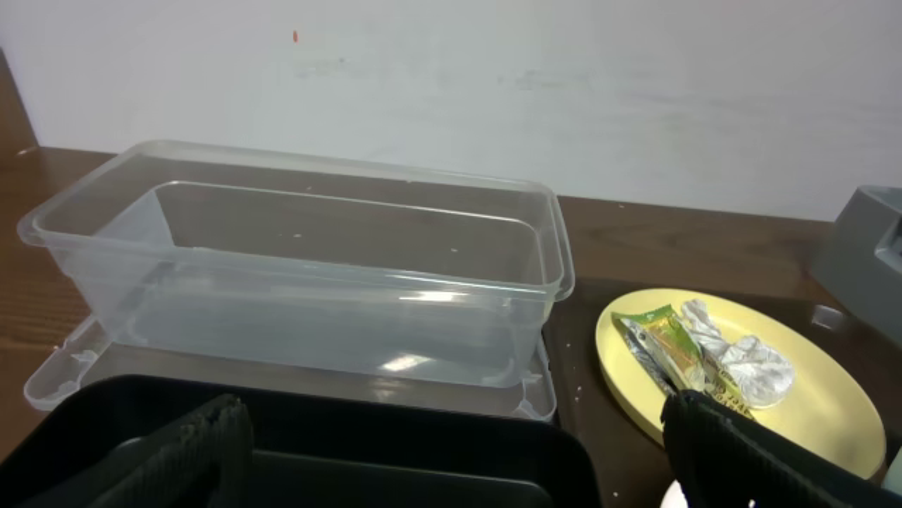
on the wrist cam picture how far up or down is the yellow plate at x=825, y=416 from where the fingers aim
(Unit: cm)
=> 16.8 cm down
if the hand moves 7 cm straight ahead, does it still fall short of the yellow plate
Answer yes or no.
=> yes
lateral offset of the yellow plate from the gripper fingers in cm?
=> 25.9 cm right
